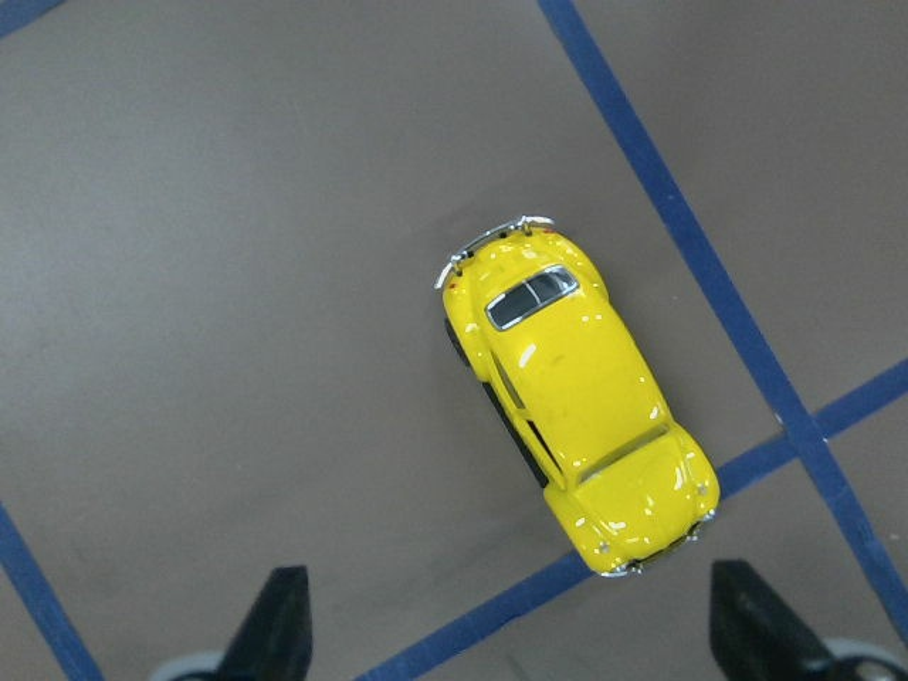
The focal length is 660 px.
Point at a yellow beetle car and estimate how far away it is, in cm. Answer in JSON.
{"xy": [629, 483], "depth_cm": 18.8}
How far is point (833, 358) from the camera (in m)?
0.217
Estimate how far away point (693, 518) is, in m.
0.196
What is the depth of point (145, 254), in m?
0.212
